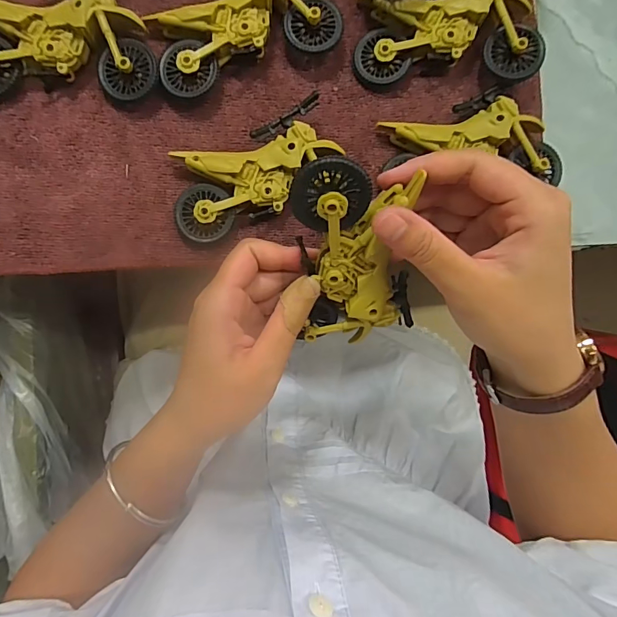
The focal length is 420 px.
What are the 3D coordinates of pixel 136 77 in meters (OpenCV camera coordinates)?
(-0.107, -0.143, 0.251)

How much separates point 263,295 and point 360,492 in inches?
6.16

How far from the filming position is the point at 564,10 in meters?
0.31

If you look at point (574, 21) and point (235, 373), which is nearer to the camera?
point (235, 373)

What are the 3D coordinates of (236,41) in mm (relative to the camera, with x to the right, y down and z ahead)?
(-45, -163, 252)

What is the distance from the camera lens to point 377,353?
0.42 m

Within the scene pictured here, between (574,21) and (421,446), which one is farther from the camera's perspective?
(421,446)

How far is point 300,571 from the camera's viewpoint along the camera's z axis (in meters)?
0.21

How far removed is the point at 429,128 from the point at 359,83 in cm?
5.6

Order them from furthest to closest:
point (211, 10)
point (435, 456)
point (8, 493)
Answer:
1. point (435, 456)
2. point (8, 493)
3. point (211, 10)

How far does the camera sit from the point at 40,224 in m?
0.25

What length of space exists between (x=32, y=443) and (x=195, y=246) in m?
0.25

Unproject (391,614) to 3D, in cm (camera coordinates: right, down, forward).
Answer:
(3.6, 13.8, 19.3)

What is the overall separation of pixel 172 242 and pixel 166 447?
126 millimetres

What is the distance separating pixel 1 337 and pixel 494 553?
405 millimetres

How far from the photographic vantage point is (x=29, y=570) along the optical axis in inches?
9.77

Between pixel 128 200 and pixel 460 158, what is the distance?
0.19 m

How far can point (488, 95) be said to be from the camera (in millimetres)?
284

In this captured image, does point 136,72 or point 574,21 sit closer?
point 136,72

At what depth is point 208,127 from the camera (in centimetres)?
26.7

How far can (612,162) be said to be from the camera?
32.3cm

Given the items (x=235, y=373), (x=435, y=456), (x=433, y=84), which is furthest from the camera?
(x=435, y=456)

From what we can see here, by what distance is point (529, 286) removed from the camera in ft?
0.62
